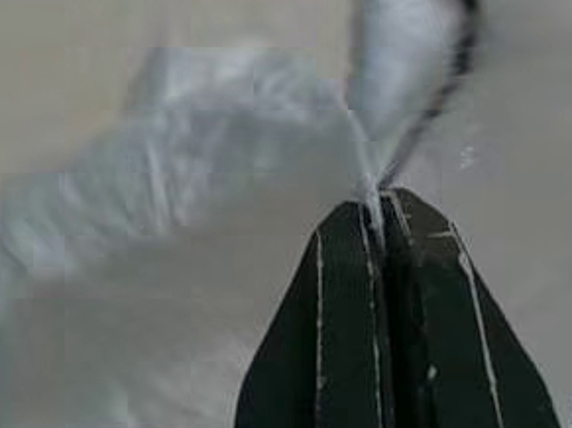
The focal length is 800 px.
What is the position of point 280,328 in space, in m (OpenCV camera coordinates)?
(-0.001, 0.011, 0.081)

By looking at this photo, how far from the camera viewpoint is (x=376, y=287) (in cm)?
8.4

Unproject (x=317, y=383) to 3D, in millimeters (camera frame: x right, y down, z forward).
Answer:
(3, 15, 73)

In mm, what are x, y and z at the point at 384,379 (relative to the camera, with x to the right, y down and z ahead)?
(9, 15, 73)

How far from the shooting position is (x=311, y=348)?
77 mm

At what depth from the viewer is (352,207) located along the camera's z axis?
0.324ft

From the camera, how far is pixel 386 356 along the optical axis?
7.6cm

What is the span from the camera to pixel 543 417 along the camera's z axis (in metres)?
0.07

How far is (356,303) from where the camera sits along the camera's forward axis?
0.263 feet

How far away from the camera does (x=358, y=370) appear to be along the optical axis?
73mm

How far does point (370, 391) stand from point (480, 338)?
0.01 meters

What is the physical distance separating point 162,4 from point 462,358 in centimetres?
32.1

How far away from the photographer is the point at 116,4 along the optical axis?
0.36 metres

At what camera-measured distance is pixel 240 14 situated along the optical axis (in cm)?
36.7
